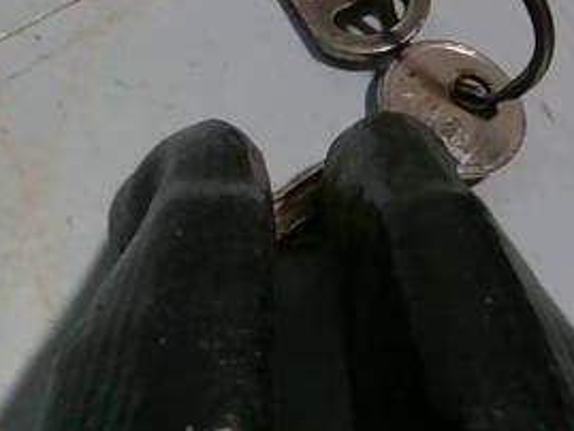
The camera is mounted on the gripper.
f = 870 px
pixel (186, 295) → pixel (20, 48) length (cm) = 4.5
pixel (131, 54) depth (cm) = 10.7
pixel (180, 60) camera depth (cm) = 10.9
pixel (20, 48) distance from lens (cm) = 10.2
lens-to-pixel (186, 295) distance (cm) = 7.5
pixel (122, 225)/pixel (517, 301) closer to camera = pixel (517, 301)
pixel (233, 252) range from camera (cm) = 8.1
